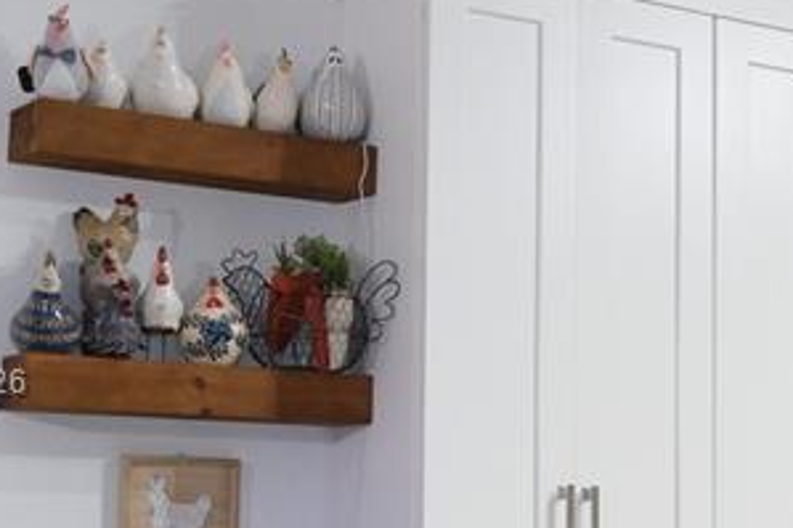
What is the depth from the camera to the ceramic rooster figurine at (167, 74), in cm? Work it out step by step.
Edges: (163, 28), (163, 118)
Actual span across the view ≈ 14.9 cm
Span in the image = 118 − 28 = 90 px
Focal length ≈ 2030 px
Depth = focal length × actual span / span in the image = 2030 × 14.9 / 90 = 336.1 cm
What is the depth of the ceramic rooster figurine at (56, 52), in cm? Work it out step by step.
Edges: (59, 4), (59, 99)
Actual span across the view ≈ 15.3 cm
Span in the image = 99 − 4 = 95 px
Depth = focal length × actual span / span in the image = 2030 × 15.3 / 95 = 326.9 cm
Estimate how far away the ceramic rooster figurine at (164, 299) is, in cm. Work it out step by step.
Edges: (160, 241), (167, 356)
Actual span across the view ≈ 19.0 cm
Span in the image = √((167 − 160)² + (356 − 241)²) = 115 px
Depth = focal length × actual span / span in the image = 2030 × 19.0 / 115 = 335.4 cm
